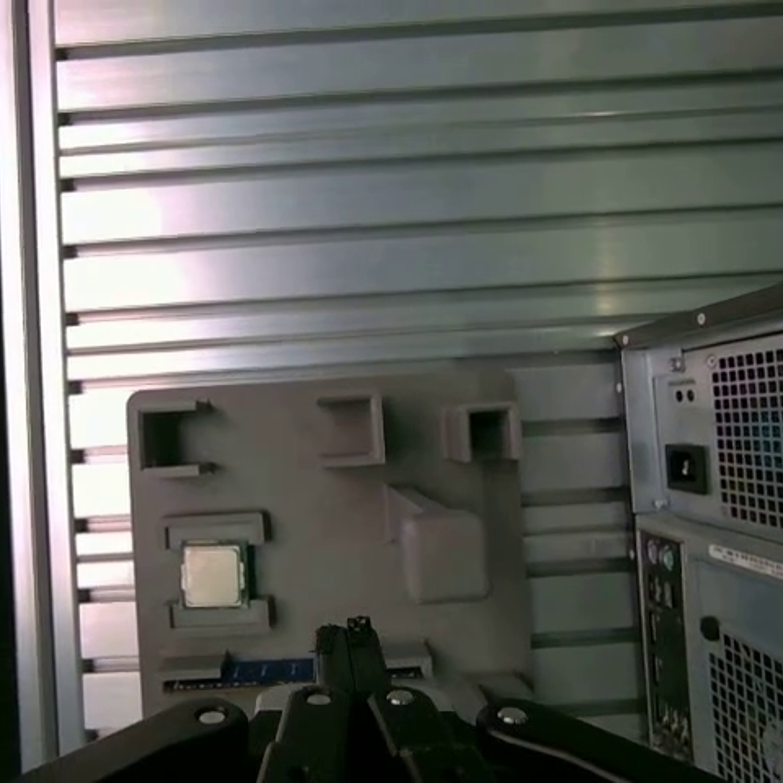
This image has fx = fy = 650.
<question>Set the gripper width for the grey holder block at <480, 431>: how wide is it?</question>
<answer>Roughly 43 mm</answer>
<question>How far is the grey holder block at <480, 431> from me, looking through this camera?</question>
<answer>Roughly 352 mm</answer>
